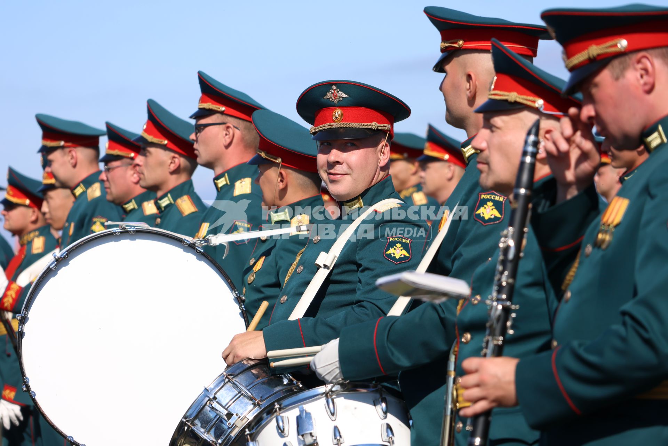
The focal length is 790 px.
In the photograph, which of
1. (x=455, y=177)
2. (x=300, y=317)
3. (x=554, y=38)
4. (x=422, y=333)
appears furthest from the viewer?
(x=455, y=177)

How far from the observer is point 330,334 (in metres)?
4.20

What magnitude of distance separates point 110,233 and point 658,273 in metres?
3.66

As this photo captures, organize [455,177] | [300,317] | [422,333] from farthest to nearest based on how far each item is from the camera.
[455,177] > [300,317] > [422,333]

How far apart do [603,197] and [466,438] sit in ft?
14.5

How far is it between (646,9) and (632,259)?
2.54ft

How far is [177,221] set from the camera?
8.16 m

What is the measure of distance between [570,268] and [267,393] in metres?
1.76

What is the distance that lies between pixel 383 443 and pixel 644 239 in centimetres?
182

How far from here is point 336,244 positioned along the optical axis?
4.48 metres

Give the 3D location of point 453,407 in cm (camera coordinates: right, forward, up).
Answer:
(47, 310, -73)

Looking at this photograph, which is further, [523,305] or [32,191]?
[32,191]

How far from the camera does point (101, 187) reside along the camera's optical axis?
1066 cm

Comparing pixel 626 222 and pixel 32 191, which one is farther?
pixel 32 191

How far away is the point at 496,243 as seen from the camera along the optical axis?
3.44m

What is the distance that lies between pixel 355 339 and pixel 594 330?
4.83 ft

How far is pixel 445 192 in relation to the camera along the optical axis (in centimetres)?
1129

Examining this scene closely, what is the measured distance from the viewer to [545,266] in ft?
9.65

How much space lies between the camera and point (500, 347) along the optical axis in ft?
8.45

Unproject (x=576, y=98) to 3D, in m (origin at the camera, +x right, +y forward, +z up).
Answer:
(0.92, 2.97, 0.47)

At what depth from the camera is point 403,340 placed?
3.63m

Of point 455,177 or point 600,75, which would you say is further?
point 455,177

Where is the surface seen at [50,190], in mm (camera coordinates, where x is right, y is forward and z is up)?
(-4246, 11781, 482)
